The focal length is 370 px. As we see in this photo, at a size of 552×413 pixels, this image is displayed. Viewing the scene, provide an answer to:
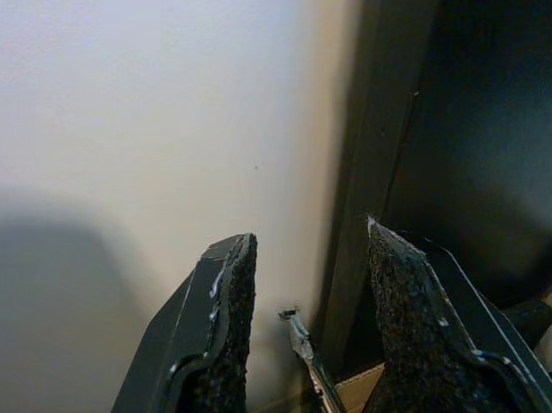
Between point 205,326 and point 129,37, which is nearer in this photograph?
point 205,326

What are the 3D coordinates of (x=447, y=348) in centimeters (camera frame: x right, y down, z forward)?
(3.0, 2.5, 6.4)

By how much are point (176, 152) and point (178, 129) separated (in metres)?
0.019

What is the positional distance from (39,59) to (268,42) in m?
0.146

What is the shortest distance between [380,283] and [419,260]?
0.023 metres

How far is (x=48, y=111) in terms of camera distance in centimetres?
23.3

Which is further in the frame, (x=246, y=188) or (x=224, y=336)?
(x=246, y=188)

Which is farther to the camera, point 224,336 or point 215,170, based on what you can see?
point 215,170

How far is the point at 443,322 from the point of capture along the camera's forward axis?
0.065 meters

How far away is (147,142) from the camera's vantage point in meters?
0.272

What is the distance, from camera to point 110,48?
22.5 centimetres

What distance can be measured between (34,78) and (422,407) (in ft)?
0.845

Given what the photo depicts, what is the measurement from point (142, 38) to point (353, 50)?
0.162 m

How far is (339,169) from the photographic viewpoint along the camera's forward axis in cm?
37.4

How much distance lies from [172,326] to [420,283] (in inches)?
1.92

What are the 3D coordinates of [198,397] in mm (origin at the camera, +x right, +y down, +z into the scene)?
(-13, 32, 61)

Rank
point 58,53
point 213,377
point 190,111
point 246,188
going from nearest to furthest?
point 213,377
point 58,53
point 190,111
point 246,188

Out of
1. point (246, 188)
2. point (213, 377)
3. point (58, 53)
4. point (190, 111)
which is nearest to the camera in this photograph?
point (213, 377)

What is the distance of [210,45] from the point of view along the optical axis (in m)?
0.248

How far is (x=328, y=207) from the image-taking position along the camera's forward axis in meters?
0.407

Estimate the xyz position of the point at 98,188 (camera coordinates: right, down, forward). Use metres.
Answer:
(-0.136, -0.014, 0.278)

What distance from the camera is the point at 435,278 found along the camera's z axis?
7.1 centimetres

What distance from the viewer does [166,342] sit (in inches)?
2.61
